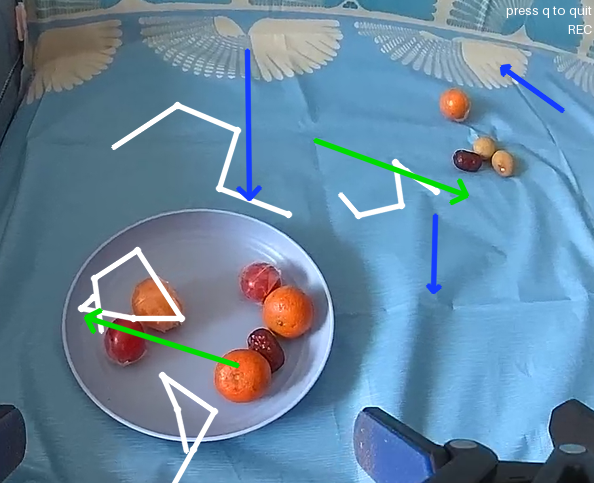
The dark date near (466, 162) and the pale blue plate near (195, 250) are 300 mm apart.
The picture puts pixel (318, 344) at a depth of 358 mm.
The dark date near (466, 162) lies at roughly 513 mm from the camera.
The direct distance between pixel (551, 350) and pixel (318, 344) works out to 209 mm.
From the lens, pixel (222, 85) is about 577 mm away.
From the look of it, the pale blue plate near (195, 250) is 408 mm from the camera.
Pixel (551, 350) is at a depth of 388 mm.
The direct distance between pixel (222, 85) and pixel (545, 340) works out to 440 mm.
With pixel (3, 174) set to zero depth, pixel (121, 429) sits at -152 mm.
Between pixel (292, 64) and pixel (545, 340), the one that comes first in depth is pixel (545, 340).
